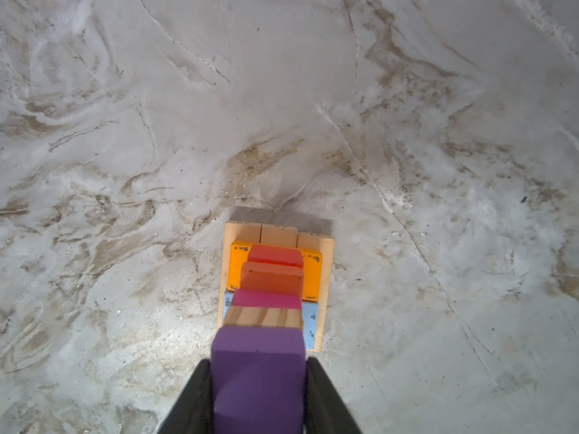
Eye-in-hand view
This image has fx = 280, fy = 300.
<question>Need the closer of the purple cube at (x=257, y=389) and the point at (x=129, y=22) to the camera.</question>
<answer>The purple cube at (x=257, y=389)</answer>
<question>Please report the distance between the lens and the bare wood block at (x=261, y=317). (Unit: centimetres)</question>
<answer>10.4 cm</answer>
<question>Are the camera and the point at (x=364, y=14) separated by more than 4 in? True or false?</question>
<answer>True</answer>
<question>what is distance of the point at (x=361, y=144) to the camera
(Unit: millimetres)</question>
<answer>198 mm</answer>
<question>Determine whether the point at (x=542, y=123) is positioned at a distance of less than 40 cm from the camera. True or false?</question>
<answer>True</answer>
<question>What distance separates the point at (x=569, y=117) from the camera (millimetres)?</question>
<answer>203 mm</answer>
